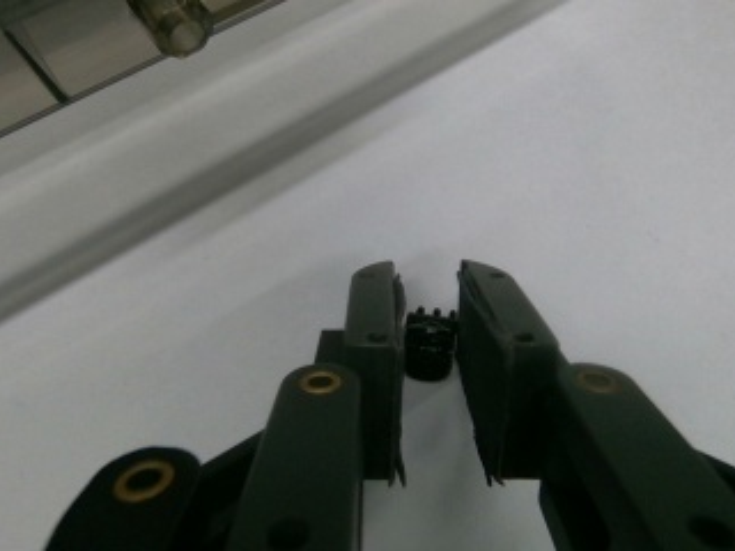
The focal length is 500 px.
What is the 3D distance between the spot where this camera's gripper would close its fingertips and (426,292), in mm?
3

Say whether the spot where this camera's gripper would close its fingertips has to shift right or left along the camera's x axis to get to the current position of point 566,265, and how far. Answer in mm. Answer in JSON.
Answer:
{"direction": "right", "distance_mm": 36}

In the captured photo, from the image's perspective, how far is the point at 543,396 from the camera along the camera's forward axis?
7.1 centimetres

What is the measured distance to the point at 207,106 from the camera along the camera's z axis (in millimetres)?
132

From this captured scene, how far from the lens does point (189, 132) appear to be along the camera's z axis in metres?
0.13

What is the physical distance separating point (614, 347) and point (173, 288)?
103mm

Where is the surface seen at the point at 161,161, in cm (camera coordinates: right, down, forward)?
(-5.2, -2.9, 12.6)

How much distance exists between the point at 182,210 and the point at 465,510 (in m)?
0.09

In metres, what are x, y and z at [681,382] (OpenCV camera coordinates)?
(0.071, 0.024, 0.111)

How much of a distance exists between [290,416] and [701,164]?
129 millimetres

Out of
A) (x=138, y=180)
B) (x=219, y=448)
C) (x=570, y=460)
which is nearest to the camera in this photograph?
(x=570, y=460)

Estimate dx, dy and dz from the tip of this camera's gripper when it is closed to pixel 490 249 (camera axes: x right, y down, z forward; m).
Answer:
(0.018, -0.013, 0.008)

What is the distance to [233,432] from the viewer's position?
4.13 inches

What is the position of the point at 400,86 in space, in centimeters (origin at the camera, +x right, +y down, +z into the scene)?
(0.9, -5.2, 13.6)

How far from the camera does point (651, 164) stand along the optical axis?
13.0 cm

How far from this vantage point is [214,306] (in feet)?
0.37

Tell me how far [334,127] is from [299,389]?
0.08 meters

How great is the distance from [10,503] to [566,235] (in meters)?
0.14

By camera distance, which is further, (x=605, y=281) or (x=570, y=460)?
(x=605, y=281)

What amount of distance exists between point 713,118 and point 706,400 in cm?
7.9

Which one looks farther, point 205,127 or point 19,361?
point 205,127

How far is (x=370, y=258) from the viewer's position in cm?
11.9

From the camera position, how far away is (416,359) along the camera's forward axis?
9.3 cm

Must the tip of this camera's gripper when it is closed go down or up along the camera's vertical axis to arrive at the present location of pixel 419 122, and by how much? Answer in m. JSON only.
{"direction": "up", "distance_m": 0.047}

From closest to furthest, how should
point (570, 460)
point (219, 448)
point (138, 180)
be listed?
1. point (570, 460)
2. point (219, 448)
3. point (138, 180)

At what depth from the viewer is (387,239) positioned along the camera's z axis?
0.12 m

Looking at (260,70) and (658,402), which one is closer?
(658,402)
